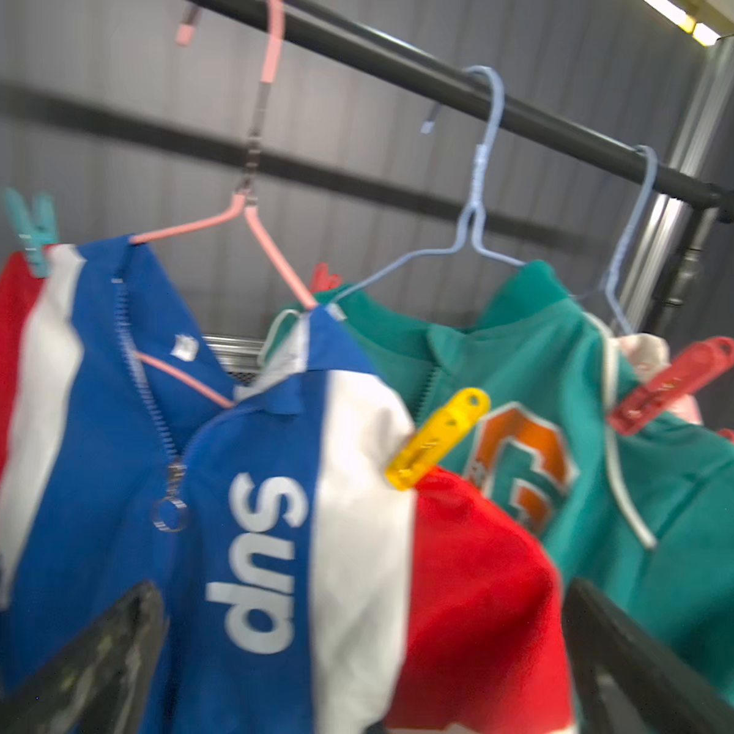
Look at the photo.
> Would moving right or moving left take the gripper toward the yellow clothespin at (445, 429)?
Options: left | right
right
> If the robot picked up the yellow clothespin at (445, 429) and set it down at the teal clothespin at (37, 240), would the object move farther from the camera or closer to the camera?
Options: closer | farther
farther
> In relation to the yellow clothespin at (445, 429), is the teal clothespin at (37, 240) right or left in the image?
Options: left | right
left
